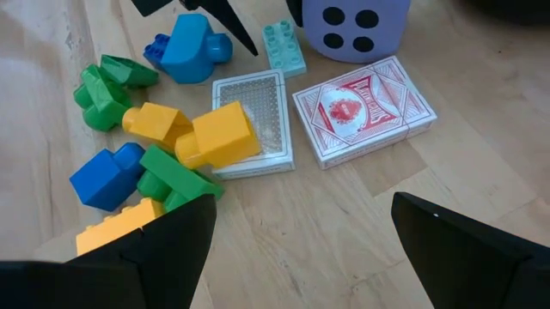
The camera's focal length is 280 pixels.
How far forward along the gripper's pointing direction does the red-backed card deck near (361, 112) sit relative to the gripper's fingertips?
11.6 centimeters
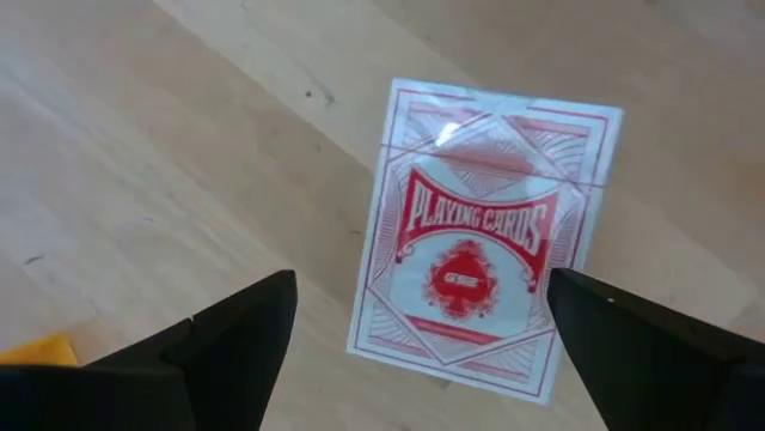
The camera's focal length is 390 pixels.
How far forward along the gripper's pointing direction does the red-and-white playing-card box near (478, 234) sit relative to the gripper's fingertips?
0.9 centimeters
